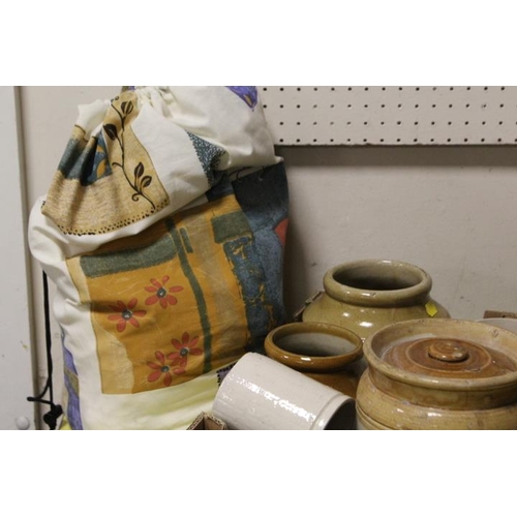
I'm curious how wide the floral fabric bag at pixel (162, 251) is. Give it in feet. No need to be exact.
It's about 1 ft across.
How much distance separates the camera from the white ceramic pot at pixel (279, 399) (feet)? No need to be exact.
Maybe 4 ft.
